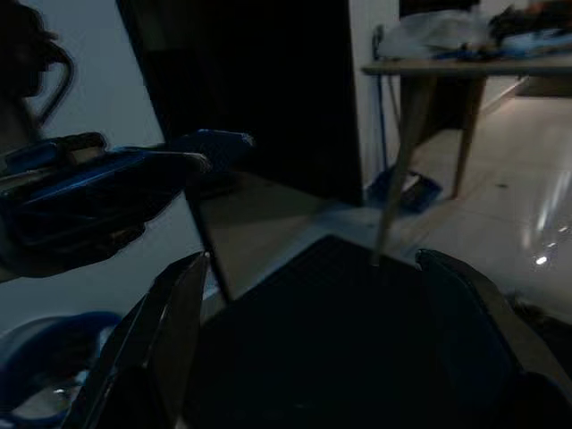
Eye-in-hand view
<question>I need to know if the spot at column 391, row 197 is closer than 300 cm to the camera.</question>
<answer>Yes</answer>
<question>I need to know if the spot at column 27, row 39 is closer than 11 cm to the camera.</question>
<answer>No</answer>
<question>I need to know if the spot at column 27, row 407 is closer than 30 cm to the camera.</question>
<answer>No</answer>
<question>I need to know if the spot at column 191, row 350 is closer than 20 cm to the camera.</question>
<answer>Yes</answer>
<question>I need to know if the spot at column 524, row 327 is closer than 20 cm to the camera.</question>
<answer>Yes</answer>
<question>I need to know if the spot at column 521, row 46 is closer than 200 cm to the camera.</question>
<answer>Yes</answer>
